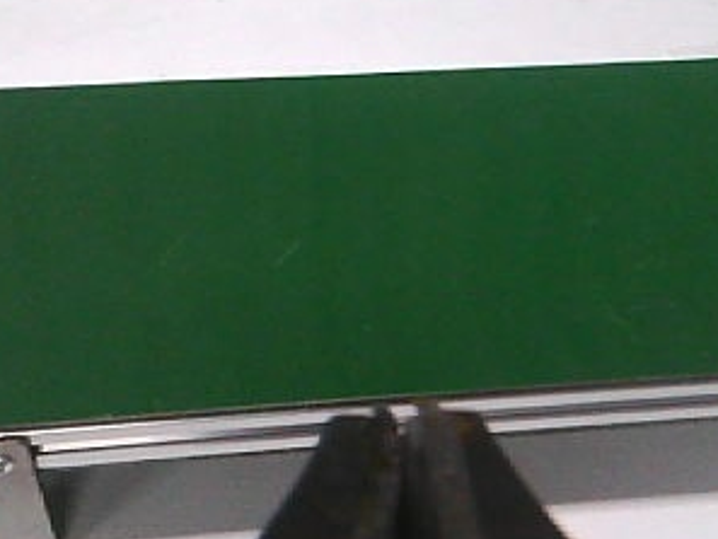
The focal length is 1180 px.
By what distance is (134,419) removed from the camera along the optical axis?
1.142 ft

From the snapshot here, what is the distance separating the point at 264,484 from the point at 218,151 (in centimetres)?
11.7

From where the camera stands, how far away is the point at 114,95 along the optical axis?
0.437 meters

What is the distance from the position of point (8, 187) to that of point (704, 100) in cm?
25.5

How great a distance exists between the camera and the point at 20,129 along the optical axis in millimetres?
425

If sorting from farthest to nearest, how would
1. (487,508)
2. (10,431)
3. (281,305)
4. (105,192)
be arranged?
1. (105,192)
2. (281,305)
3. (10,431)
4. (487,508)

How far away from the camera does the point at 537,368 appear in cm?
36.2

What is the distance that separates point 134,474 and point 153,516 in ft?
0.057

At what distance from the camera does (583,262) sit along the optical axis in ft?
1.280

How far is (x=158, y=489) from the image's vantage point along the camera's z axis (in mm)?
409

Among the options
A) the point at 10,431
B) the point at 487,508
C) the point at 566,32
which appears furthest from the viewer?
the point at 566,32

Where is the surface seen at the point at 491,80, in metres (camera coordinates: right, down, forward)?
(0.051, -0.072, 0.447)

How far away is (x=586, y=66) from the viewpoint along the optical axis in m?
0.453

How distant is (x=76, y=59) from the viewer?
55.0cm

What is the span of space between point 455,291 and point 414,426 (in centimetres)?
26.5

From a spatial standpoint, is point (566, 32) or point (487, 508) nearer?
point (487, 508)

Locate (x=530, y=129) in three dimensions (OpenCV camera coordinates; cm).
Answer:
(6.3, -5.1, 43.1)

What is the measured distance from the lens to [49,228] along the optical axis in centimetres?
39.5

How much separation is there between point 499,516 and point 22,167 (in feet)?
1.136

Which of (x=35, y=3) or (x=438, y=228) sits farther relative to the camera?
(x=35, y=3)

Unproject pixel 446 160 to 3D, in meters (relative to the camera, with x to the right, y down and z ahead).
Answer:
(0.031, -0.039, 0.420)

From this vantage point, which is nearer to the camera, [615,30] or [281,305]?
[281,305]

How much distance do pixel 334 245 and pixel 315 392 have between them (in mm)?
59
